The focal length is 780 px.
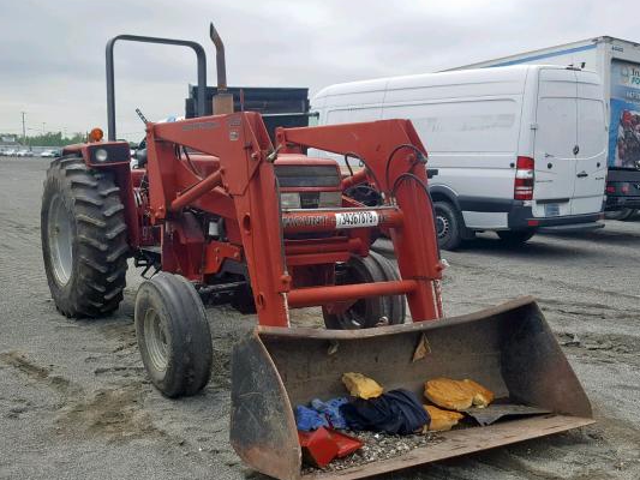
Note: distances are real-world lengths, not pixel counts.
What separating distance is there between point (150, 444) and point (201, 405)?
62cm

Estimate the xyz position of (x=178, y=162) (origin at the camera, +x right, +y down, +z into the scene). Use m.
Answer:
(-1.05, -0.57, 5.79)

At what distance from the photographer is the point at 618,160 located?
1309 cm

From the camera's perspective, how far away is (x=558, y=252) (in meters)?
11.7

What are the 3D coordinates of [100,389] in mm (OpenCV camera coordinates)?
(-1446, 983, 5093)

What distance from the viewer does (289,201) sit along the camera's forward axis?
17.0 ft

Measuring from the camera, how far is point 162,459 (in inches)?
158

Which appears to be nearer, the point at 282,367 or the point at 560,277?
the point at 282,367

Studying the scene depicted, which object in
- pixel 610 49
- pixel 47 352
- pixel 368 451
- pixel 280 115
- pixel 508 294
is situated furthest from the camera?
pixel 610 49

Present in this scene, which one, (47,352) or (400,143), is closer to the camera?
(400,143)

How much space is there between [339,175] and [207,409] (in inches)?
73.6

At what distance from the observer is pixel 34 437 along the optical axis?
4282 mm

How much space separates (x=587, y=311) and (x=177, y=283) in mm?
4453

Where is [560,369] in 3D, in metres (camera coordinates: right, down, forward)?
(1.33, 0.72, 4.37)

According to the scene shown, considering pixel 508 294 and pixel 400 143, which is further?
pixel 508 294

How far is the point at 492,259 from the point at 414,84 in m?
2.87

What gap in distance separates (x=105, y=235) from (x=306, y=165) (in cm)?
196

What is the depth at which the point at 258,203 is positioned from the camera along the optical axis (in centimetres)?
446

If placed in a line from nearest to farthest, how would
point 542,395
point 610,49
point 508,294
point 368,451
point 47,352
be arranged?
1. point 368,451
2. point 542,395
3. point 47,352
4. point 508,294
5. point 610,49

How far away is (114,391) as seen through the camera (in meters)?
5.04

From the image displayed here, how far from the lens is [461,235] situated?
11.5 m

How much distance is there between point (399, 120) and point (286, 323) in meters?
1.54

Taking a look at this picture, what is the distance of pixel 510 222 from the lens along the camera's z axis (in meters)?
10.8
